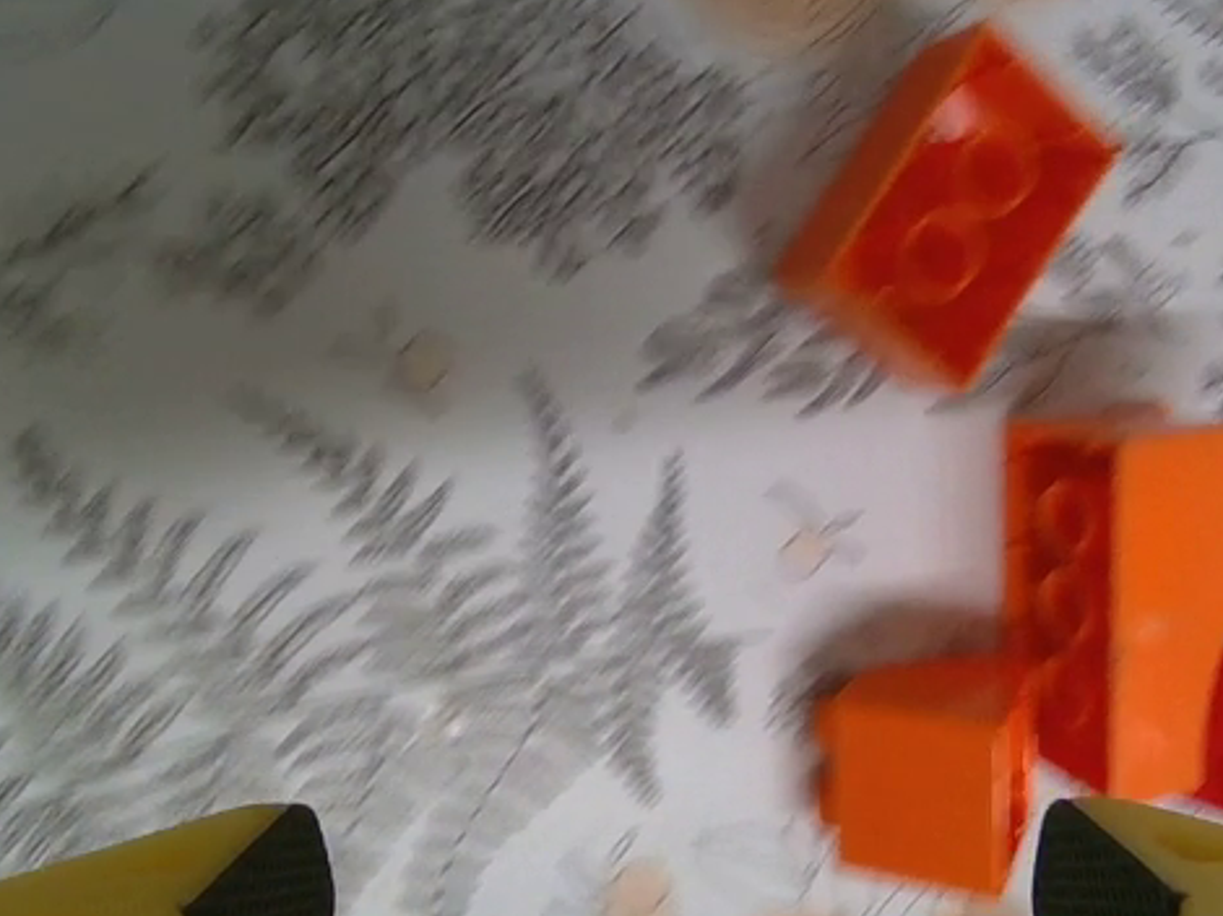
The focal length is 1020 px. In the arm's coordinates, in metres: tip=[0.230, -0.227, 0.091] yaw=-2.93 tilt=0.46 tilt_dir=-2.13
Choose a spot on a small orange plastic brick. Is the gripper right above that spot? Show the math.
Small orange plastic brick: pixel (969, 178)
Where the gripper would land: (524, 632)
Gap right in the picture ≈ 0.067 m
Gap up in the picture ≈ 0.072 m
Picture right, in the arm's axes = (cos(yaw), sin(yaw)) = (cos(-2.93), sin(-2.93)) = (-0.978, -0.210)
Picture up, in the arm's axes = (-sin(yaw), cos(yaw)) = (0.210, -0.978)
Move = gap right × picture right + gap up × picture up = 0.067 × (-0.978, -0.210) + 0.072 × (0.210, -0.978) = (-0.050, -0.084) m
New position = tip + move = (0.230, -0.227) + (-0.050, -0.084) = (0.180, -0.311) m
Distance to move = √((-0.050)² + (-0.084)²) = 0.098 m
Lined up (within 0.02 m)? 0.098 ≥ 0.02, so no
